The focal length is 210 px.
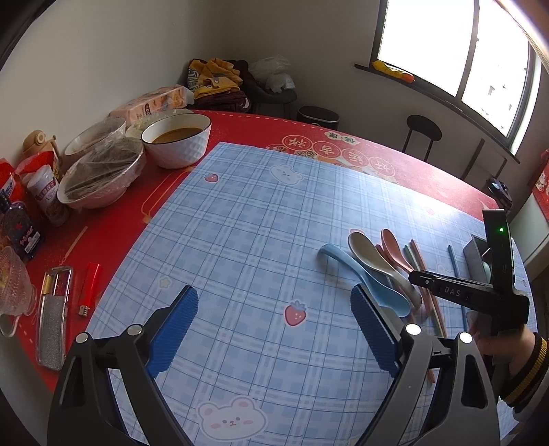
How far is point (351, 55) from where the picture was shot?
81.7cm

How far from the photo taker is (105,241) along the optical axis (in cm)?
25.6

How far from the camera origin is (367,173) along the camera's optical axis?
16.70 inches

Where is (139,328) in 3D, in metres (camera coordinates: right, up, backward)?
(-0.055, -0.041, -0.067)

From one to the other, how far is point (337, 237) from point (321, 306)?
109 millimetres

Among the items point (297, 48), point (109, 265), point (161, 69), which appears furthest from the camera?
point (297, 48)

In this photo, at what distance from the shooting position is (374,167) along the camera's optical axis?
445 mm

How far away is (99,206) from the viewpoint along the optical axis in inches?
10.86

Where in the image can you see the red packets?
(37, 164)

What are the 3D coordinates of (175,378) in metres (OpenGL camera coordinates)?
(-0.100, -0.155, -0.160)

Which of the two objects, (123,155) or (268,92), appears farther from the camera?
(268,92)

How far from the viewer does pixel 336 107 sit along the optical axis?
1.074 meters

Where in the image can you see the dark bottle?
[21, 230]

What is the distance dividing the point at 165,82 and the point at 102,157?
598 mm

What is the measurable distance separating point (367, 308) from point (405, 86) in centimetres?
135.0

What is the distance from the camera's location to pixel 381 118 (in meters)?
1.034

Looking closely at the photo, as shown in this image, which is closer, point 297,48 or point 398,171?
point 398,171

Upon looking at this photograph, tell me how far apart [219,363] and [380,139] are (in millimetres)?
1388

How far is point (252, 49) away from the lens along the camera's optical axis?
915 millimetres
